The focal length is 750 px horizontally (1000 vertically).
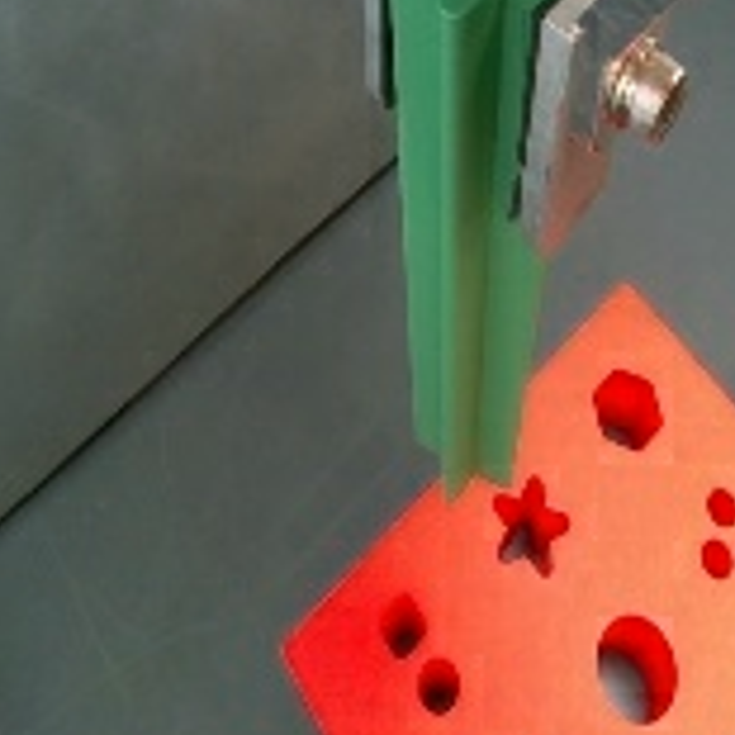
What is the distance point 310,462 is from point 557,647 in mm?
160

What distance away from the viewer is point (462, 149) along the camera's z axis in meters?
0.138

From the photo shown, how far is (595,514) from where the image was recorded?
1.166 ft

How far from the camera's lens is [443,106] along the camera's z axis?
0.131m

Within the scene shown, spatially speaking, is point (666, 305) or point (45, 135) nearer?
point (45, 135)

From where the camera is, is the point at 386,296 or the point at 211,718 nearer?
the point at 211,718

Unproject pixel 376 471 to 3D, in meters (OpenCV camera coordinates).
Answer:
(0.006, 0.043, 0.425)

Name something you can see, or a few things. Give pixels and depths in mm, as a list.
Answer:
- green star rod (467, 168): 142 mm
- red block (656, 642): 340 mm

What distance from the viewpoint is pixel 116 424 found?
449 mm

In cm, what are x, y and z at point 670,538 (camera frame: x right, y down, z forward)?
(14.4, 6.1, 34.8)

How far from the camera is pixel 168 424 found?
1.464ft

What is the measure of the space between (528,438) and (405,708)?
0.113 m

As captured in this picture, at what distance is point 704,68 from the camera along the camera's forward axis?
516mm

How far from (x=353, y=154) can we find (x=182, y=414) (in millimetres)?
164

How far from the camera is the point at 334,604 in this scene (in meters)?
0.350

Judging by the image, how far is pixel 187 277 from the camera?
1.468 feet

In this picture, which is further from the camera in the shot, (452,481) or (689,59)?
(689,59)

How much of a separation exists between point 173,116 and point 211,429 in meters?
0.137
